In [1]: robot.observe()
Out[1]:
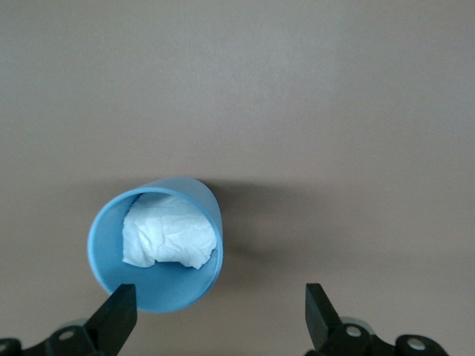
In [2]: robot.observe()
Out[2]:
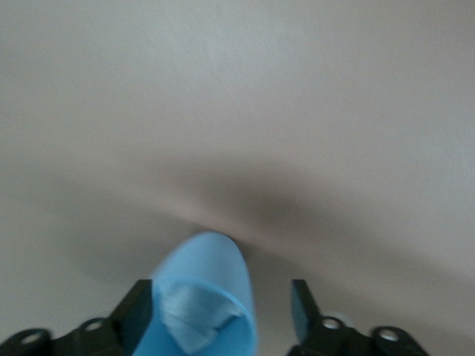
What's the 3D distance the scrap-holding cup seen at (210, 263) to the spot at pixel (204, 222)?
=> distance from the scrap-holding cup seen at (210, 263) to the spot at pixel (204, 222) is roughly 0.075 m
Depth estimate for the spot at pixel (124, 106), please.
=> The scene depth at the spot at pixel (124, 106) is 0.240 m.
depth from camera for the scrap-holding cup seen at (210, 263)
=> The scrap-holding cup seen at (210, 263) has a depth from the camera of 0.193 m.
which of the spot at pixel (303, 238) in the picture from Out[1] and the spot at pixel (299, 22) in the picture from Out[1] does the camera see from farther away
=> Depth comparison of the spot at pixel (303, 238) in the picture from Out[1] and the spot at pixel (299, 22) in the picture from Out[1]: the farther is the spot at pixel (303, 238) in the picture from Out[1].
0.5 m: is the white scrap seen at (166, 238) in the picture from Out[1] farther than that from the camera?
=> no
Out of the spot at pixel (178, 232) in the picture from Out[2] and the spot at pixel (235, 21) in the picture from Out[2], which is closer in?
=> Of the spot at pixel (178, 232) in the picture from Out[2] and the spot at pixel (235, 21) in the picture from Out[2], the camera is closer to the spot at pixel (235, 21) in the picture from Out[2].
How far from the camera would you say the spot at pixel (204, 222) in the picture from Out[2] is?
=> Looking through the camera, the spot at pixel (204, 222) in the picture from Out[2] is about 0.264 m away.
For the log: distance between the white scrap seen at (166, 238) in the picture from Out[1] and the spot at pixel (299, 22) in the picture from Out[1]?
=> In the real scene, the white scrap seen at (166, 238) in the picture from Out[1] and the spot at pixel (299, 22) in the picture from Out[1] are separated by 0.207 m, point to point.
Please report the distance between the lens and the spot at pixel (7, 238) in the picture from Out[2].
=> Relative to the camera, the spot at pixel (7, 238) in the picture from Out[2] sits at a depth of 0.273 m.
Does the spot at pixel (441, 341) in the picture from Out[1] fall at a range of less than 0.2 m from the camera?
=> no
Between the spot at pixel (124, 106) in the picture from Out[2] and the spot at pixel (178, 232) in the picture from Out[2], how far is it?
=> The distance separating the spot at pixel (178, 232) in the picture from Out[2] and the spot at pixel (124, 106) in the picture from Out[2] is roughly 0.120 m.
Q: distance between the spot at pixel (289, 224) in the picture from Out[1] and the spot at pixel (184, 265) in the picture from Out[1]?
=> Straight-line distance, the spot at pixel (289, 224) in the picture from Out[1] to the spot at pixel (184, 265) in the picture from Out[1]: 0.108 m.
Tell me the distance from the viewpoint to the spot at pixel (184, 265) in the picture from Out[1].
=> The image puts the spot at pixel (184, 265) in the picture from Out[1] at a depth of 0.218 m.
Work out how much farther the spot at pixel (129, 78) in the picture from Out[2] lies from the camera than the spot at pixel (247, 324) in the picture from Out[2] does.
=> Taking the spot at pixel (247, 324) in the picture from Out[2] as the reference, the spot at pixel (129, 78) in the picture from Out[2] is farther away by 0.038 m.
